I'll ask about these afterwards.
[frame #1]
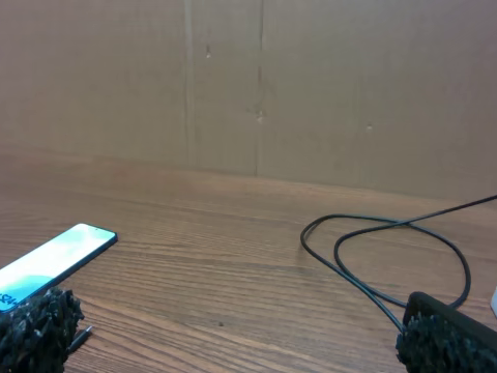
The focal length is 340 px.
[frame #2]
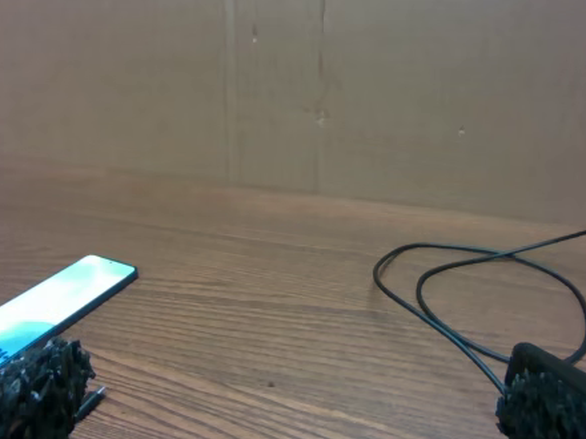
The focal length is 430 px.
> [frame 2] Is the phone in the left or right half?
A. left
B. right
A
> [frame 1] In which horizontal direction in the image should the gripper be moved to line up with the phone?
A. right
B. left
B
